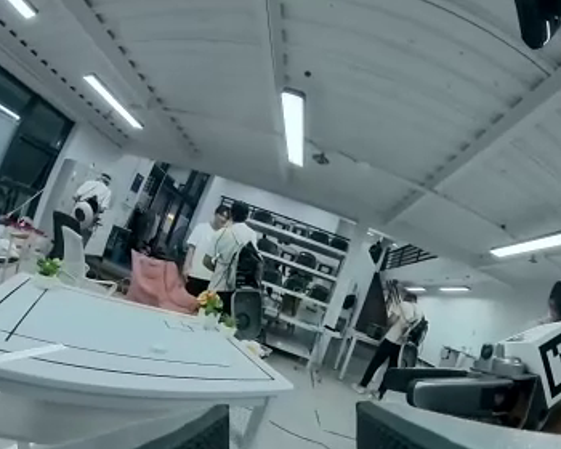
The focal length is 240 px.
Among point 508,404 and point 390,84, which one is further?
point 390,84

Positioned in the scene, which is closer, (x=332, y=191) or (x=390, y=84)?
(x=390, y=84)

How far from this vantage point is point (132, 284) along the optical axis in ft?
7.310

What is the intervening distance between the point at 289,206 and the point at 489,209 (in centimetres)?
393.5

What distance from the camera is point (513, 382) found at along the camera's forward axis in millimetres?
123

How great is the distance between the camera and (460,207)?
283.9 cm

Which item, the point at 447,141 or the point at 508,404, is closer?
the point at 508,404

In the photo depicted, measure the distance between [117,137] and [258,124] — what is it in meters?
3.605

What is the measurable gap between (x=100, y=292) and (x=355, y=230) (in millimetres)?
3805

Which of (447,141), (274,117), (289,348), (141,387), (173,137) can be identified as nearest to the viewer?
(141,387)

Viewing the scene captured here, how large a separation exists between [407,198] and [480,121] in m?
1.753

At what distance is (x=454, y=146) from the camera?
2.179 m

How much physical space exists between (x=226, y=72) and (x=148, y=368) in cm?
289.5

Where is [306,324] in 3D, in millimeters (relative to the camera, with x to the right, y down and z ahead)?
(395, 1498, 3412)

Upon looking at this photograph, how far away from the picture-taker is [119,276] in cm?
423.4

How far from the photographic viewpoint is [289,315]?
3.747 metres

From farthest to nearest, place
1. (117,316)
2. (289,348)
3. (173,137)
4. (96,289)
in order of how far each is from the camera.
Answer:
1. (173,137)
2. (289,348)
3. (96,289)
4. (117,316)

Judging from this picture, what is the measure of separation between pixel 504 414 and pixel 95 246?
5974 mm

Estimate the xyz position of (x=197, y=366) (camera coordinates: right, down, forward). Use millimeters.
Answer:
(-217, 347, 526)

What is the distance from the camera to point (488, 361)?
17.7 cm

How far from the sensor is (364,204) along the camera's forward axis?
13.787ft

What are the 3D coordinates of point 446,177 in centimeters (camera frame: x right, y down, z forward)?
(178.6, -60.0, 239.2)

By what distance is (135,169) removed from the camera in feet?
18.834
